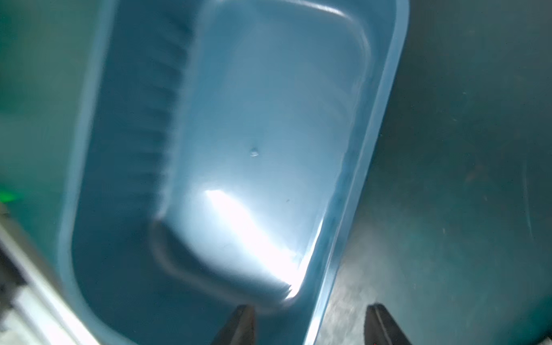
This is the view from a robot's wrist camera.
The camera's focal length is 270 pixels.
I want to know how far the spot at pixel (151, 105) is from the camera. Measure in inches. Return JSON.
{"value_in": 7.8}
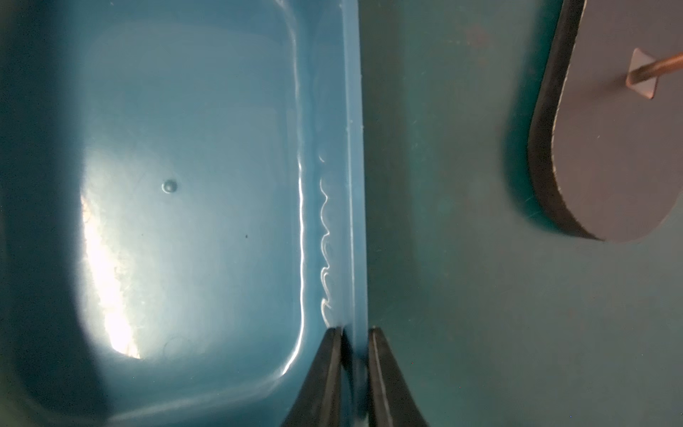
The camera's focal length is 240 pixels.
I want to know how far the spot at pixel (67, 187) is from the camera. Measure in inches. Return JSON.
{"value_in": 4.3}
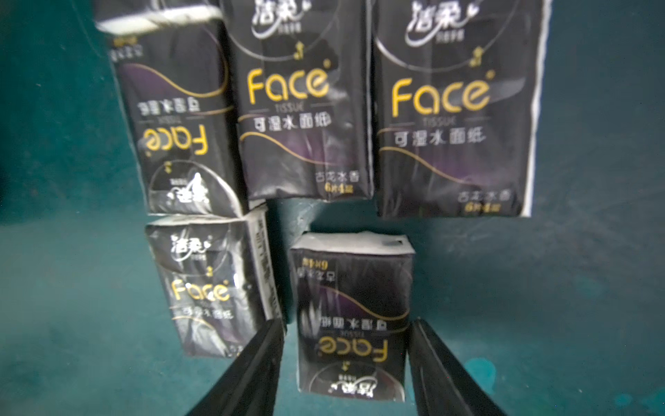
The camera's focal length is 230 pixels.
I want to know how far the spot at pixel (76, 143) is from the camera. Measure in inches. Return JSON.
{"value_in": 4.8}
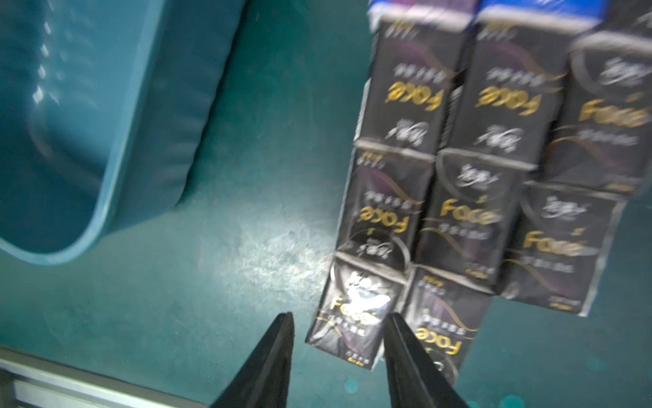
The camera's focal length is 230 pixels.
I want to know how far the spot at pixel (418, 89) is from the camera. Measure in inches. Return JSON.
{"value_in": 4.9}
